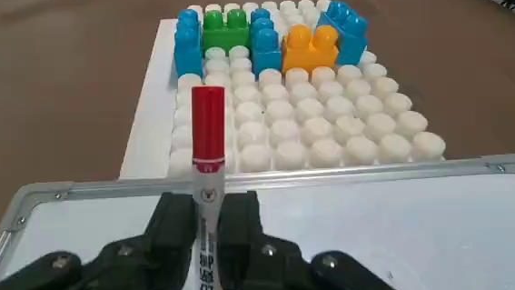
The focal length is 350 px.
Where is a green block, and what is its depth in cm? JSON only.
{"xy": [227, 35], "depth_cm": 46.5}
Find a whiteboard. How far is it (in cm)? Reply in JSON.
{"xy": [440, 237], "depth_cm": 25.1}
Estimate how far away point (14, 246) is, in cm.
25.4
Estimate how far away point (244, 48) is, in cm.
46.3
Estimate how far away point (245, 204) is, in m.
0.133
